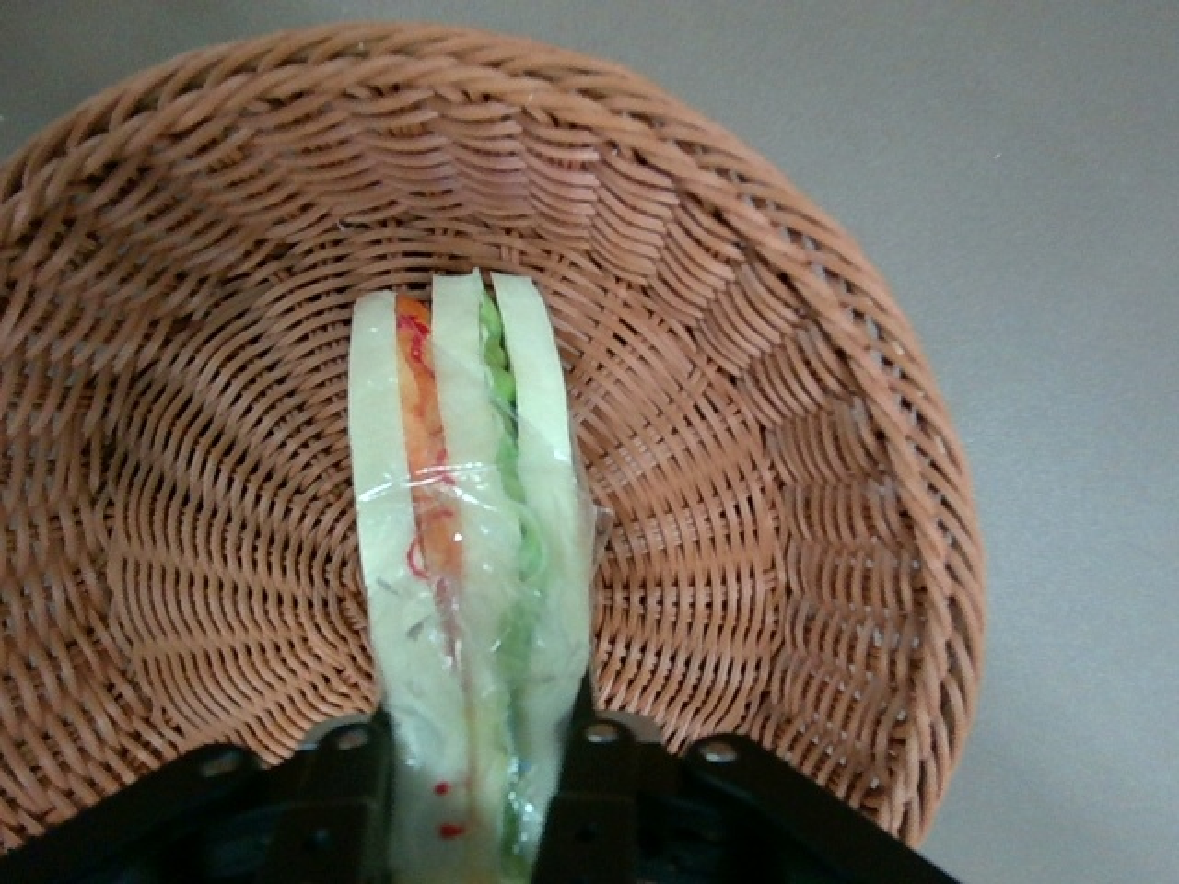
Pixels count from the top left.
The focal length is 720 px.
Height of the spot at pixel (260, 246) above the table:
17 mm
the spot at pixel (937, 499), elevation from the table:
55 mm
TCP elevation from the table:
72 mm
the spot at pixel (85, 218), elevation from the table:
47 mm
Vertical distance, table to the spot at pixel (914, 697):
56 mm
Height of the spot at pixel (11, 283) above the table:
45 mm
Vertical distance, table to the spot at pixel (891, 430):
58 mm
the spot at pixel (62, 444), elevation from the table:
23 mm
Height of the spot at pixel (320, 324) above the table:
17 mm
